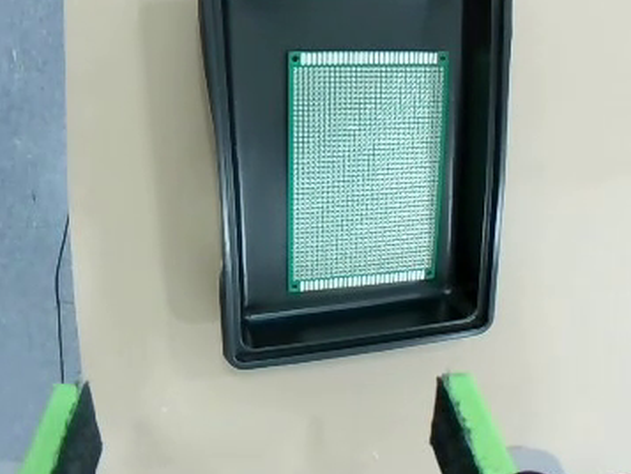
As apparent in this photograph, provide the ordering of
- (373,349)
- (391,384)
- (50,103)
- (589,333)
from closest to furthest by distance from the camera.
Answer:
(373,349) < (391,384) < (589,333) < (50,103)

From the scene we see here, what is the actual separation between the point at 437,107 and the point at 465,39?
3.6 cm

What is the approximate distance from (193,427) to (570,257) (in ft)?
0.78

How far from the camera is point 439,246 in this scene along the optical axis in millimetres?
332

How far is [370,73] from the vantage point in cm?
29.1

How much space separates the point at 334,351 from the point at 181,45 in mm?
161

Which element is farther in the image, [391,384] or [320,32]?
[391,384]

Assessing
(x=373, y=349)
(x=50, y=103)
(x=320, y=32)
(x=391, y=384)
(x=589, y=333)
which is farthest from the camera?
(x=50, y=103)

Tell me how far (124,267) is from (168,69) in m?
0.10

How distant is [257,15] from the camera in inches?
10.54

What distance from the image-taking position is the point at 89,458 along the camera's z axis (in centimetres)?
12.3

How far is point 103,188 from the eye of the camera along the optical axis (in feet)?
0.92

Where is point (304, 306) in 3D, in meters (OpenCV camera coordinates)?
(-0.005, 0.036, 0.324)

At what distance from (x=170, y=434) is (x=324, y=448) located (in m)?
0.09

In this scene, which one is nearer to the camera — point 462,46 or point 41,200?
point 462,46

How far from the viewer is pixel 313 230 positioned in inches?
12.29

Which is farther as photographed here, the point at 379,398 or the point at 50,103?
the point at 50,103

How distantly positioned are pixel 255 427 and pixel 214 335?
0.214ft

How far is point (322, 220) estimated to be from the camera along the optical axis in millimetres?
312

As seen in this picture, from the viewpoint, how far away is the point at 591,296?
14.92 inches

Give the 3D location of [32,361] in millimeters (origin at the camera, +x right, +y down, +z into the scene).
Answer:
(-567, 260, 1191)

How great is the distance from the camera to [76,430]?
11.8 cm

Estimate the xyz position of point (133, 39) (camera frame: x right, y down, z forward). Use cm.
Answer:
(-7.9, -8.6, 26.3)
